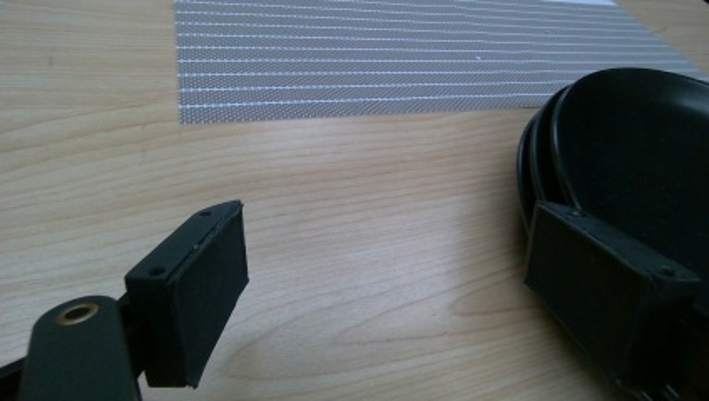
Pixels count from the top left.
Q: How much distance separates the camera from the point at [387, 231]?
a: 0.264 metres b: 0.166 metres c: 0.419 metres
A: b: 0.166 metres
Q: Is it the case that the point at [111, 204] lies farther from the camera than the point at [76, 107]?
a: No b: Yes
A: a: No
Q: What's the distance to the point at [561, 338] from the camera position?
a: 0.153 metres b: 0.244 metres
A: a: 0.153 metres
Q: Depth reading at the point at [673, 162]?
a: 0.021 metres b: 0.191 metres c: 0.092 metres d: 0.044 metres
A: b: 0.191 metres
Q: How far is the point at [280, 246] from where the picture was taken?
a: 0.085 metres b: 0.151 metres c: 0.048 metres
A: b: 0.151 metres
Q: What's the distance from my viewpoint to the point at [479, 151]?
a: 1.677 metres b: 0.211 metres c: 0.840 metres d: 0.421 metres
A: b: 0.211 metres
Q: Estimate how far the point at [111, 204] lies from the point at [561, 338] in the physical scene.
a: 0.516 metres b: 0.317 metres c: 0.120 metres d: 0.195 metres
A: d: 0.195 metres
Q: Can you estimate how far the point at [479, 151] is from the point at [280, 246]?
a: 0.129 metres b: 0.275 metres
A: a: 0.129 metres
